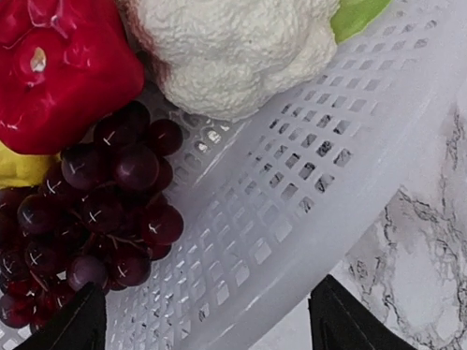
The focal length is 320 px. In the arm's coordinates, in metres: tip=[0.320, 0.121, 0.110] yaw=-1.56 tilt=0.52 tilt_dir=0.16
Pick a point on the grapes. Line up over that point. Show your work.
Grapes: pixel (88, 213)
Going straight down, the gripper lands at: (209, 280)
Gap right in the image ≈ -0.054 m
Gap up in the image ≈ 0.021 m
Image right, in the arm's axes = (cos(yaw), sin(yaw)) = (cos(-1.56), sin(-1.56)) = (0.011, -1.000)
Image up, in the arm's axes = (-sin(yaw), cos(yaw)) = (1.000, 0.011)
Move = gap right · image right + gap up · image up = -0.054 · (0.011, -1.000) + 0.021 · (1.000, 0.011) = (0.020, 0.054) m
Target = tip + move = (0.320, 0.121) + (0.020, 0.054) = (0.340, 0.175) m
Length of the move = √(0.020² + 0.054²) = 0.058 m
Lined up before the move (within 0.02 m)? 0.058 ≥ 0.02, so no
